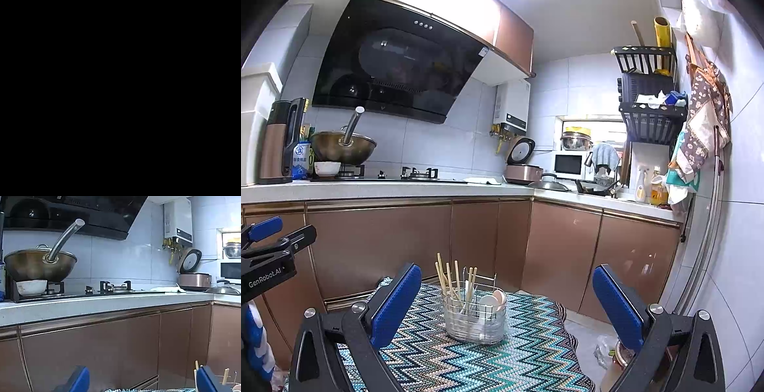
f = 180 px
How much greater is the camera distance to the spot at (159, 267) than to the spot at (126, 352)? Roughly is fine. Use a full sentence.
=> Compared with the spot at (126, 352), the spot at (159, 267) is farther from the lens by 0.96 meters.
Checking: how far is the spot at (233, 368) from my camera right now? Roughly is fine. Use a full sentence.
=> Relative to the camera, the spot at (233, 368) sits at a depth of 0.98 meters.
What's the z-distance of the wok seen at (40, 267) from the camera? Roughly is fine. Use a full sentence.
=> The camera is separated from the wok seen at (40, 267) by 0.60 meters.
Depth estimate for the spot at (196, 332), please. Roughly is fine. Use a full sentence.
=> The distance from the camera to the spot at (196, 332) is 1.00 meters.
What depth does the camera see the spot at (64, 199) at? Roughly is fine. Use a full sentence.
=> Judging by eye, the spot at (64, 199) is 0.82 meters from the camera.
